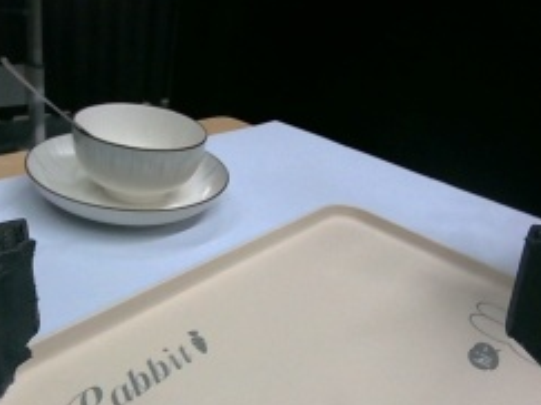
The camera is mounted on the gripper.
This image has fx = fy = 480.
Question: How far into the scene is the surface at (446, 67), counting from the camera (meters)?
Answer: Around 1.208 m.

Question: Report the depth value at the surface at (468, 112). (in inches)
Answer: Around 46.8 in.

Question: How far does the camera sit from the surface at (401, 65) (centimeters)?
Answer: Around 128.3 cm.

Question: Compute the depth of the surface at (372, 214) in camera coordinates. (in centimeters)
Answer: Around 47.8 cm.

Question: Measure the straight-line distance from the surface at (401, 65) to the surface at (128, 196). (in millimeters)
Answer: Around 1050 mm.

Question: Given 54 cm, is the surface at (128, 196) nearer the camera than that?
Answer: Yes.

